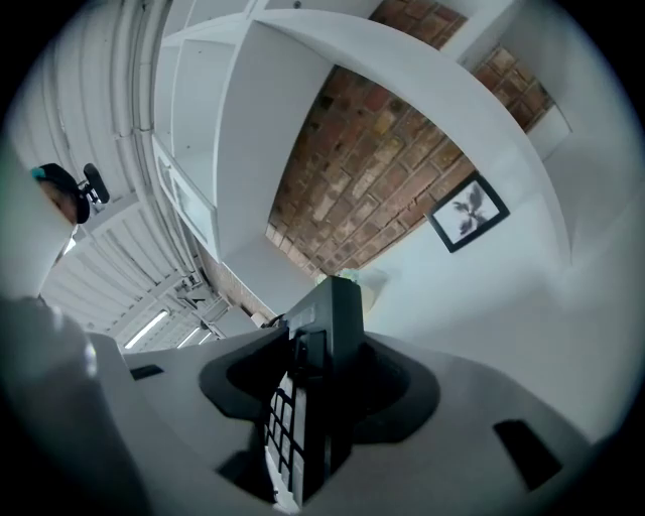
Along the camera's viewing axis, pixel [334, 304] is 9.0 centimeters out.
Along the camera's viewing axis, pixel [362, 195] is 44.9 centimeters out.
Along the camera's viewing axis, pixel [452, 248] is 28.2 centimeters out.
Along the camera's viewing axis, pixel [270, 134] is 29.4 centimeters out.
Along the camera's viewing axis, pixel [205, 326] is 246.5 centimeters out.
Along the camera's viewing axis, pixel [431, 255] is 34.9 centimeters out.
